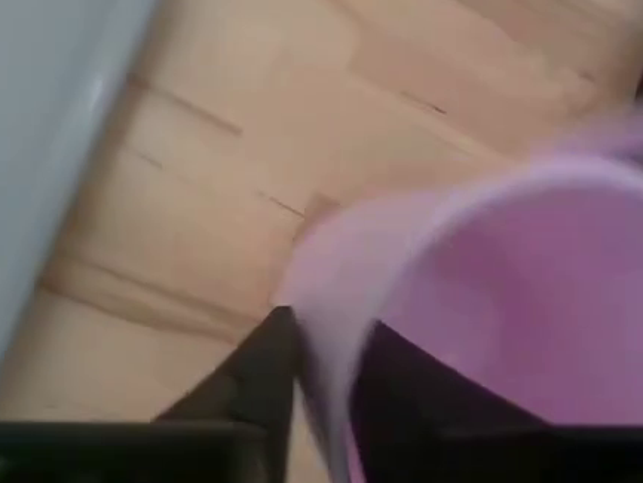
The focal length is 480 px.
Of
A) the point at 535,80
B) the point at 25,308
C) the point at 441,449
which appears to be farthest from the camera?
the point at 535,80

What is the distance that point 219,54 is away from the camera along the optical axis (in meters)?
0.158

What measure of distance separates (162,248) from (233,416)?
0.348 ft

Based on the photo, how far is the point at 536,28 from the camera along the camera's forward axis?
0.197 meters

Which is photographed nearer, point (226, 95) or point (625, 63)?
point (226, 95)

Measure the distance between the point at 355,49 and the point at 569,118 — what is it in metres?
0.094

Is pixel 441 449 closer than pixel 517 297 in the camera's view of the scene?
Yes

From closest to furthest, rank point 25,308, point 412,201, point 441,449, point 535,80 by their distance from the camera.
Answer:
1. point 441,449
2. point 25,308
3. point 412,201
4. point 535,80

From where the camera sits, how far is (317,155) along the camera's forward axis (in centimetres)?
17.0

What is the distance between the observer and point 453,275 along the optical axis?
0.153 m

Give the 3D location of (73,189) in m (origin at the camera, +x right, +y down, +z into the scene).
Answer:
(-0.078, -0.016, 0.144)

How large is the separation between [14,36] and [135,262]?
0.078m

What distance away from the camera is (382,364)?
79mm

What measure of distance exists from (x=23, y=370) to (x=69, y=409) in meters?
0.019

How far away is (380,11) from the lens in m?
0.176

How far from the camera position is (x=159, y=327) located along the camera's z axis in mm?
155

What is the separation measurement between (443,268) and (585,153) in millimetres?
97

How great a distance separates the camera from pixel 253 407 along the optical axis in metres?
0.061

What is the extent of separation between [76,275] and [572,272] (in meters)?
0.141

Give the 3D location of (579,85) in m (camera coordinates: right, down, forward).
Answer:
(0.103, -0.063, 0.204)

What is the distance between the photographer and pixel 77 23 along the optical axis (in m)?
0.143

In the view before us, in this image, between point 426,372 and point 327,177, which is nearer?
point 426,372

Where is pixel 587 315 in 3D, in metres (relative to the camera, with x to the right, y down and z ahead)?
(0.066, 0.019, 0.127)
